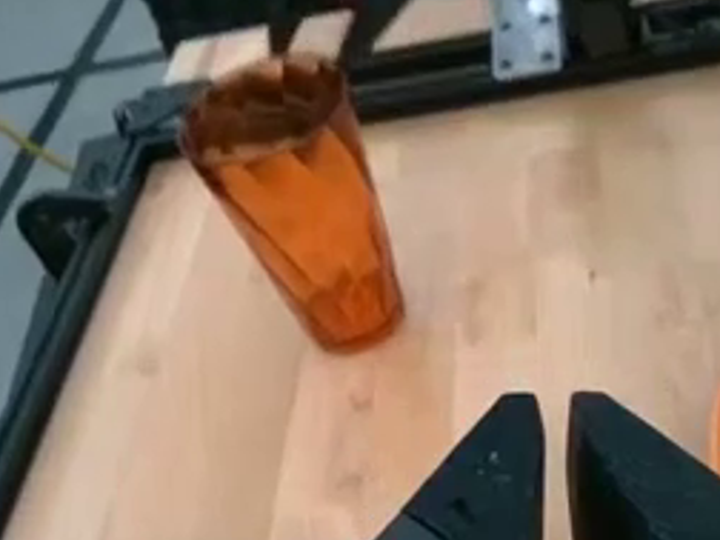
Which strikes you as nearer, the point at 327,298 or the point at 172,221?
the point at 327,298

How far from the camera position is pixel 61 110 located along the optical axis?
119.38 inches

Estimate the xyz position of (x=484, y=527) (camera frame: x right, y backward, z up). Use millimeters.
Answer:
(10, -71, -20)

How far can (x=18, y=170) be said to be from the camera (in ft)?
9.090

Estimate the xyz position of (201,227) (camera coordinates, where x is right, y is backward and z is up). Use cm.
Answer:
(-11.4, -70.6, 3.1)

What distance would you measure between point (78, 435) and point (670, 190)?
0.404m

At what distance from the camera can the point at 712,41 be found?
0.667 metres

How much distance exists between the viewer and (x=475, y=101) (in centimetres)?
72.1

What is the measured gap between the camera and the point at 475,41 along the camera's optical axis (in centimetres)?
75.4

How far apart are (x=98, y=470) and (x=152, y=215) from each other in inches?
9.30

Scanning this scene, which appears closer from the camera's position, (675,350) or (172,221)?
(675,350)

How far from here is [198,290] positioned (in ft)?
2.155

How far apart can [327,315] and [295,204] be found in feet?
0.295

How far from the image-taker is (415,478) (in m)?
0.490

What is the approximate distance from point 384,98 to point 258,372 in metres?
0.268

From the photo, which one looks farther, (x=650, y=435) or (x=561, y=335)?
(x=561, y=335)

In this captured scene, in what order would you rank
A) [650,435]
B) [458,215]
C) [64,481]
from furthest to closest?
[458,215] > [64,481] > [650,435]

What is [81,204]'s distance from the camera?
28.21 inches

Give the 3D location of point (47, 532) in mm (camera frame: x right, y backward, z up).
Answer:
(-173, -538, -147)

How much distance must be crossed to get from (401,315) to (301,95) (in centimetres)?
15.4

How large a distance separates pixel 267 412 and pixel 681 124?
346 millimetres

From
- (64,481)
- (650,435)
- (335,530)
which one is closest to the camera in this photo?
(650,435)

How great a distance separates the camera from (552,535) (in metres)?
0.440
